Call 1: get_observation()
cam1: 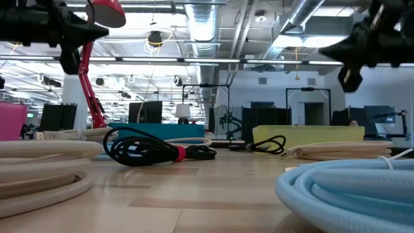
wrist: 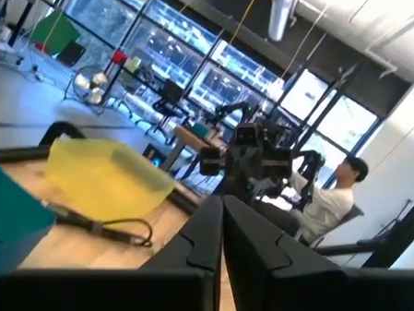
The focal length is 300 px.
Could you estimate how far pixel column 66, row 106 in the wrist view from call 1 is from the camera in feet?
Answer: 12.8
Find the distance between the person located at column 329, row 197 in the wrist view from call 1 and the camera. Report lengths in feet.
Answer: 7.3
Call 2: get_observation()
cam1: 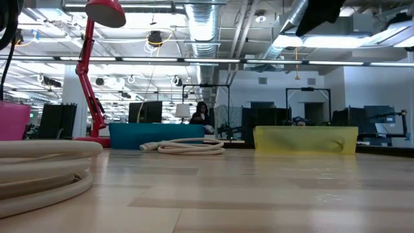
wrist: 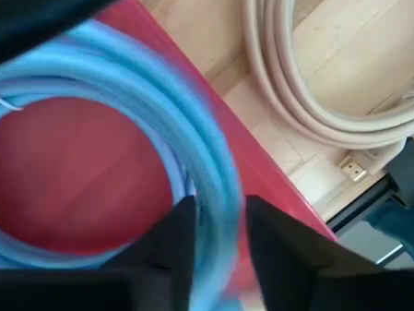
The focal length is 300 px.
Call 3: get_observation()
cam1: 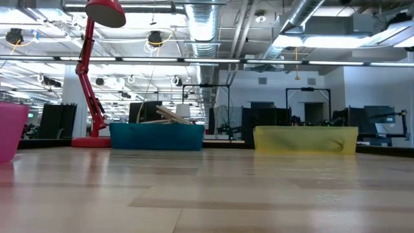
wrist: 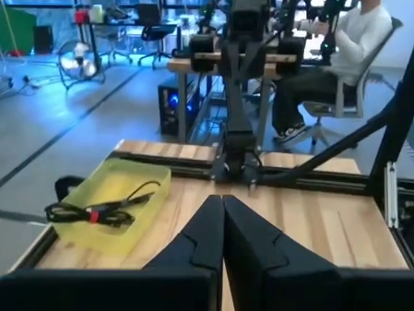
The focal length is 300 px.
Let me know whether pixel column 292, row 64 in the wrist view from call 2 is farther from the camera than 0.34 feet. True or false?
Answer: True.
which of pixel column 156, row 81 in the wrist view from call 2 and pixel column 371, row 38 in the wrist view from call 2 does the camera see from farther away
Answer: pixel column 371, row 38 in the wrist view from call 2
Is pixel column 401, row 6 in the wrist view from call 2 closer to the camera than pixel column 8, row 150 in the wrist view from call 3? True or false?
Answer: True.
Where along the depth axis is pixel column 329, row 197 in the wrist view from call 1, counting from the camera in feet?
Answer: 7.3
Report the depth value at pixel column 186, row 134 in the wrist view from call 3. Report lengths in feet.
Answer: 8.1
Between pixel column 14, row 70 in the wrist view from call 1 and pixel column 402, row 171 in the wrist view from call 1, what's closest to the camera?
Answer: pixel column 14, row 70 in the wrist view from call 1
